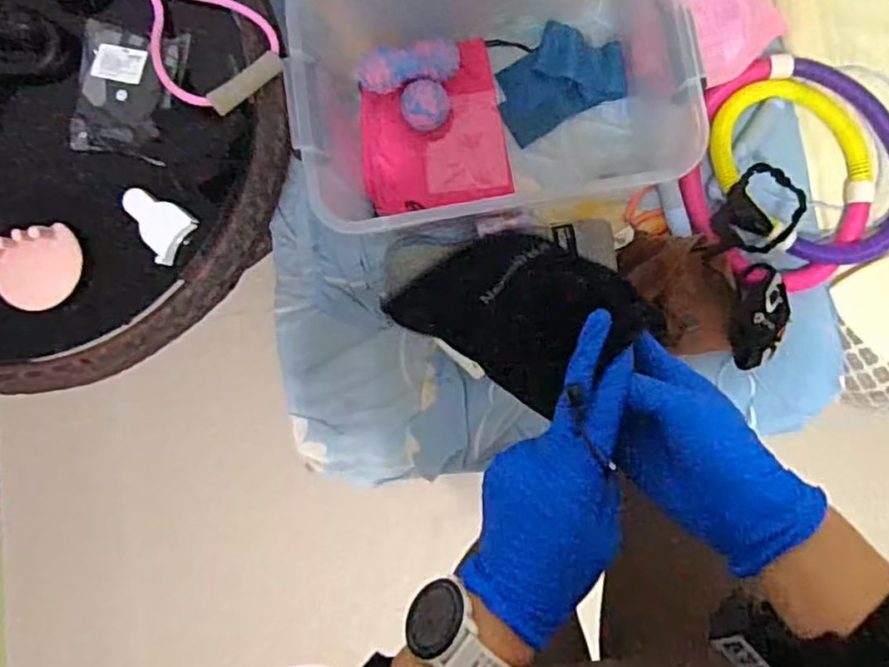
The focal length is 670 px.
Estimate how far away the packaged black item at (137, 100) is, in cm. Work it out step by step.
Edges: (119, 26), (99, 153)
Actual size: about 14.9 cm
Size in the image = sqrt((119 - 99)^2 + (153 - 26)^2) = 129 px
Distance = focal length * actual size / size in the image = 670 * 14.9 / 129 = 77.4 cm
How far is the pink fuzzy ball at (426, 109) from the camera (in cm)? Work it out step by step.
Edges: (425, 78), (425, 134)
Actual size: about 8.0 cm
Size in the image = 134 - 78 = 56 px
Distance = focal length * actual size / size in the image = 670 * 8.0 / 56 = 95.7 cm
